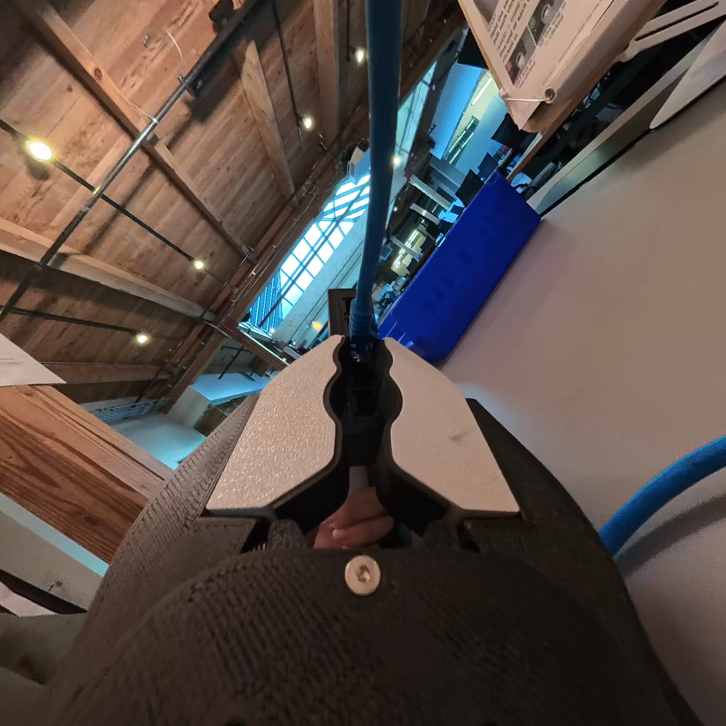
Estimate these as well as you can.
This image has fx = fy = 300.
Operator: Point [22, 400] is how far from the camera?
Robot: 76.0 cm from the camera.
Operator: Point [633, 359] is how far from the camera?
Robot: 14.6 cm from the camera.
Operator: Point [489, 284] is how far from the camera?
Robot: 44.9 cm from the camera.
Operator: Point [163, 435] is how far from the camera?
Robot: 477.9 cm from the camera.
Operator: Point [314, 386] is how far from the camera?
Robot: 9.8 cm from the camera.
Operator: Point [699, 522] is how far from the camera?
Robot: 8.8 cm from the camera.
